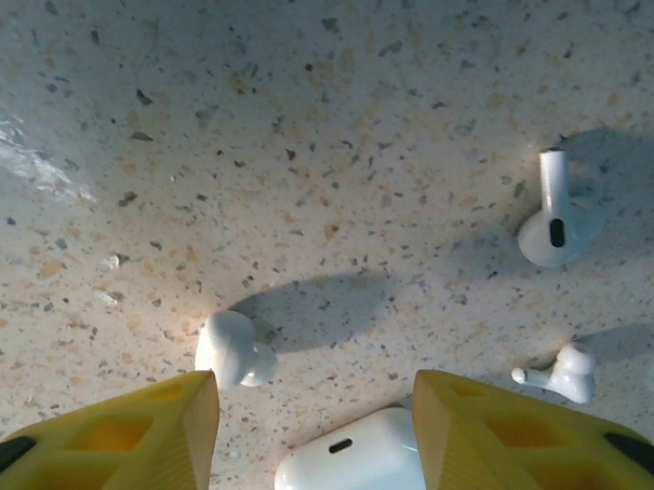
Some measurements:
Suppose the image is mirrored across its horizontal midline. Is the stemmed earbud at (556, 226) then left or right of centre? right
Pushing the stemmed earbud at (556, 226) rightward: does that bring it nearer the image centre? no
